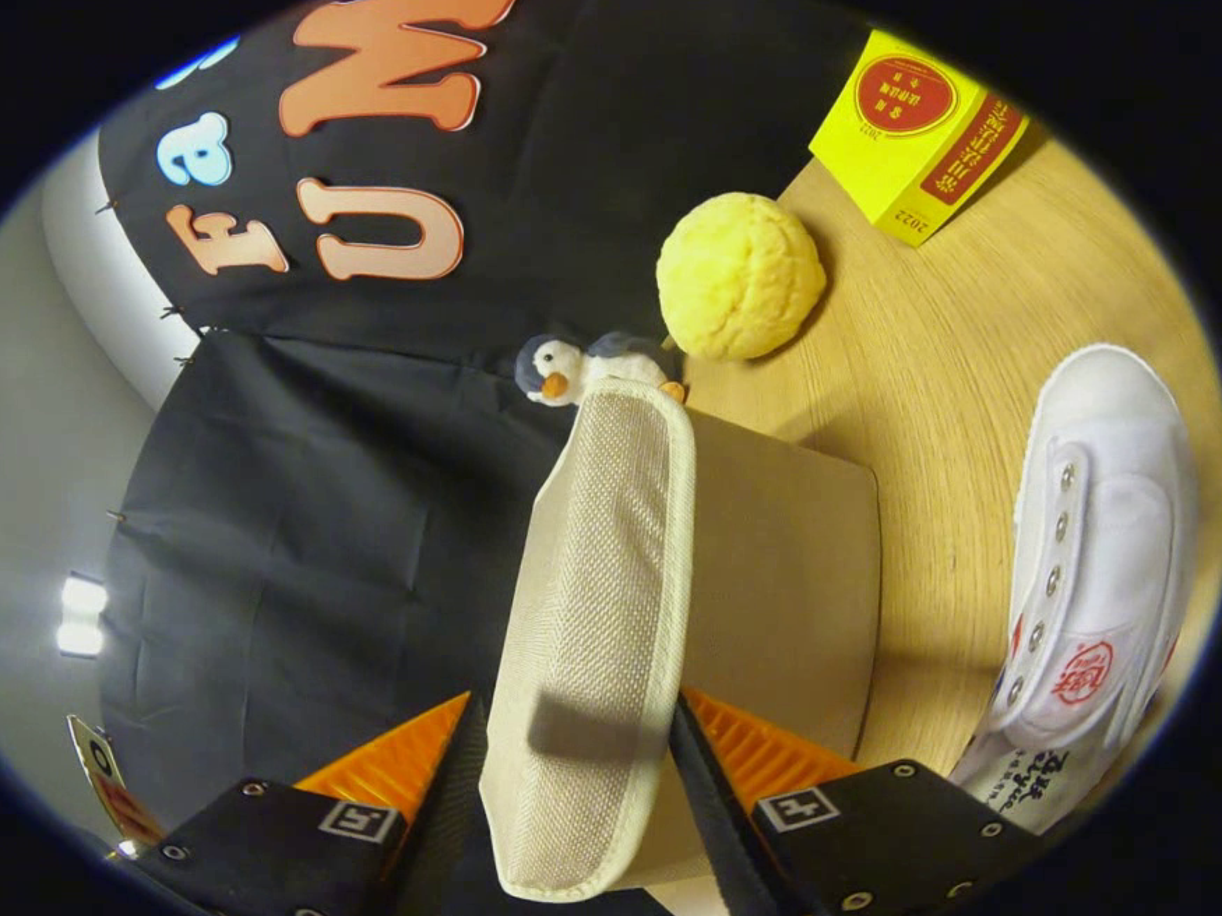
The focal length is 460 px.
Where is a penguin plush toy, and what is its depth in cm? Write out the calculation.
Location: (562, 369)
Opposite edges: (515, 371), (674, 365)
Span in pixels = √((674 - 515)² + (371 - 365)²) = 159 px
Physical span ≈ 20.4 cm
Depth = focal length × physical span / span in pixels = 460 × 20.4 / 159 = 59.0 cm
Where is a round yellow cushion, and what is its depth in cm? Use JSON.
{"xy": [742, 275], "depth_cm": 26.8}
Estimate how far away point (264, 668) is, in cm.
84.1
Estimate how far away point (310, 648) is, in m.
0.880
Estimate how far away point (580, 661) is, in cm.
12.3
